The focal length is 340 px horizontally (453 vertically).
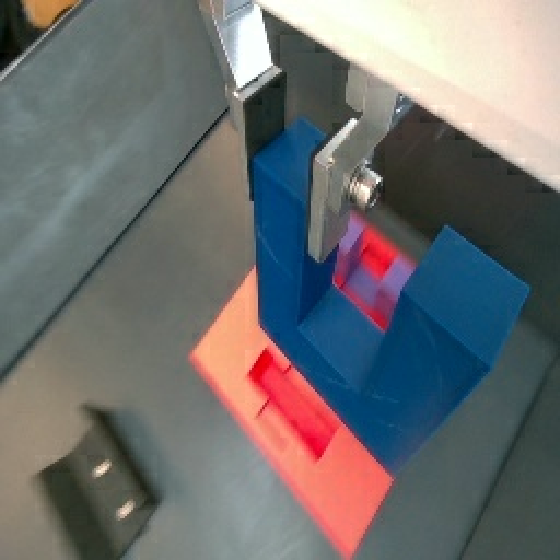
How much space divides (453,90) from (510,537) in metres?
0.393

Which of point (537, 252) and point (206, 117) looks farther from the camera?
point (206, 117)

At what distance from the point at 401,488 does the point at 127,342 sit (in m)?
0.376

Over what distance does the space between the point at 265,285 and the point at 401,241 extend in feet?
1.135

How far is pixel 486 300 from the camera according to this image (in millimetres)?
105

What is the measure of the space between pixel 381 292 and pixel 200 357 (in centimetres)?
21.1

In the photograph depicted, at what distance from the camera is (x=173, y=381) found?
1.474ft

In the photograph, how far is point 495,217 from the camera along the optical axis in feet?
1.241

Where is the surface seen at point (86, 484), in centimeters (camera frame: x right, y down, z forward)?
(-23.1, 18.9, 41.5)

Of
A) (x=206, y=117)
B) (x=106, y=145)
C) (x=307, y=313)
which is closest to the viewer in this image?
(x=307, y=313)

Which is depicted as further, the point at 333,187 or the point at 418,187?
the point at 418,187

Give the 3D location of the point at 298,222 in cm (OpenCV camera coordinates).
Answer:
(1.0, -1.7, 13.4)

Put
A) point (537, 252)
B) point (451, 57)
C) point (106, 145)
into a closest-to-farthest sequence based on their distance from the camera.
1. point (451, 57)
2. point (537, 252)
3. point (106, 145)

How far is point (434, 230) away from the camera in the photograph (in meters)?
0.451

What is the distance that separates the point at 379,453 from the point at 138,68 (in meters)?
0.529

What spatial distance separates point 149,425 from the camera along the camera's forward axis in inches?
17.16

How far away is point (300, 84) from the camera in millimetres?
489

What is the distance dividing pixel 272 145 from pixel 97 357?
43.2 centimetres

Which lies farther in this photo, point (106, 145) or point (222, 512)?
point (106, 145)

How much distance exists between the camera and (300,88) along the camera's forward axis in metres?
0.493

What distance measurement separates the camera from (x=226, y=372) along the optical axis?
38.9cm

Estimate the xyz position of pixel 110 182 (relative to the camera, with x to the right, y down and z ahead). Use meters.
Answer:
(-0.248, -0.110, 0.514)

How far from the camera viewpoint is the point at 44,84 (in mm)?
470
